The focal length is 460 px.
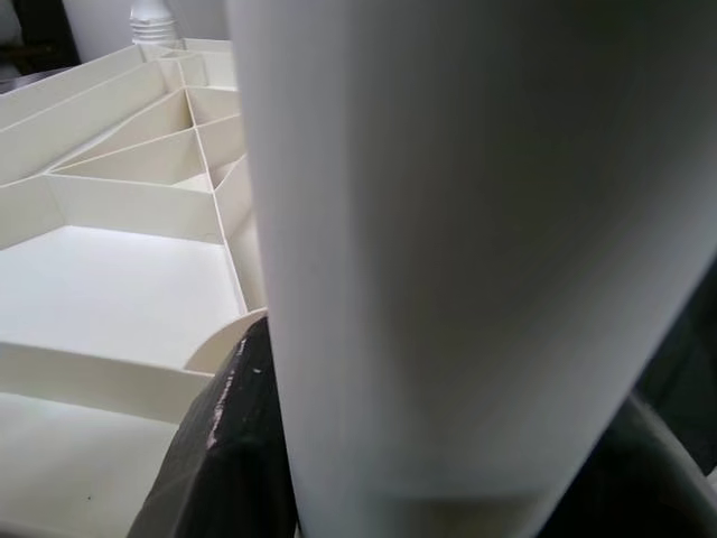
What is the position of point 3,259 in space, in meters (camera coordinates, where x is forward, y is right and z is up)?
(0.218, -0.171, 0.003)

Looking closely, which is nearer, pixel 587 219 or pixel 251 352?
pixel 587 219

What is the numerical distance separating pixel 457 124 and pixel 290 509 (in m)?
0.054

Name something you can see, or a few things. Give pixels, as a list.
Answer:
- leg [469,247]

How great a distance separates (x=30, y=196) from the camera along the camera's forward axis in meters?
0.240

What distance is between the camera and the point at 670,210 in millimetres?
46

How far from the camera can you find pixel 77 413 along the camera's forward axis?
0.506ft

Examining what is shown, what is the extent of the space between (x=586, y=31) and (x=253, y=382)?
0.181 feet

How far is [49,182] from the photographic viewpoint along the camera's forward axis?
0.247 m

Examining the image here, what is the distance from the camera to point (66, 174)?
0.259 m

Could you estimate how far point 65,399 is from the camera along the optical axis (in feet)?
0.513

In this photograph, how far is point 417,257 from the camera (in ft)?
0.159

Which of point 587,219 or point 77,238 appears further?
point 77,238

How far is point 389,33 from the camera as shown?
0.128 ft

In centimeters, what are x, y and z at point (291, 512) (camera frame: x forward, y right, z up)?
(6.3, -0.9, -3.4)

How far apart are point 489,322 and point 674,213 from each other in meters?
0.022

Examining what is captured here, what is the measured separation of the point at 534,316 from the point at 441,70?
0.029m

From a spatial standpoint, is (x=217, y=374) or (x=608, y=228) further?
(x=217, y=374)
